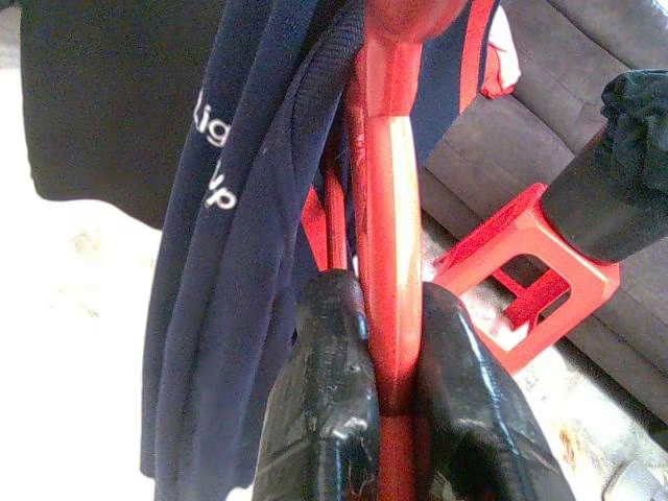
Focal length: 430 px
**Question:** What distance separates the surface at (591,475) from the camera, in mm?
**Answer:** 1101 mm

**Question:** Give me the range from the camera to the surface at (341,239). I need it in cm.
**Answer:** 11.8 cm

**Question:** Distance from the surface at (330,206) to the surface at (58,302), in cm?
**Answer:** 83.8 cm

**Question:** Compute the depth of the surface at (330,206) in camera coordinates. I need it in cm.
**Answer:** 12.3 cm

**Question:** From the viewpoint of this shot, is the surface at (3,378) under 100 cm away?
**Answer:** yes

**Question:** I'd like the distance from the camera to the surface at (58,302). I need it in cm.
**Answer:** 77.7 cm

